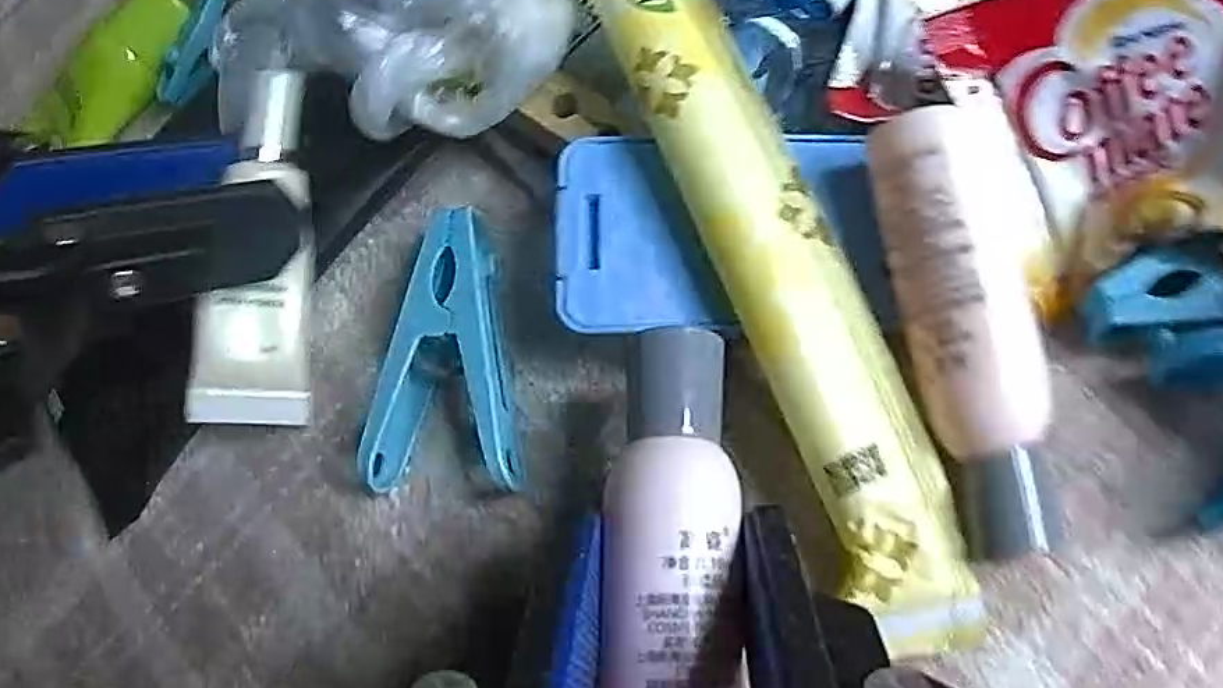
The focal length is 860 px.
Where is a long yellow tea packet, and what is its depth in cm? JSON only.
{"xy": [681, 102], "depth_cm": 13.8}
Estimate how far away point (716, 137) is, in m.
0.14
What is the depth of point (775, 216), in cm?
13.2
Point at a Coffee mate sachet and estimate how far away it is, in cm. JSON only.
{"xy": [1127, 102], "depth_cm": 13.0}
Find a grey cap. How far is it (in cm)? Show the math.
Pixel: (680, 387)
Opposite edges: (675, 327), (675, 433)
Apparent span = 433 - 327 = 106 px
True span ≈ 1.5 cm
Distance = focal length * true span / apparent span = 860 * 1.5 / 106 = 12.2 cm
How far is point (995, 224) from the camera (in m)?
0.12
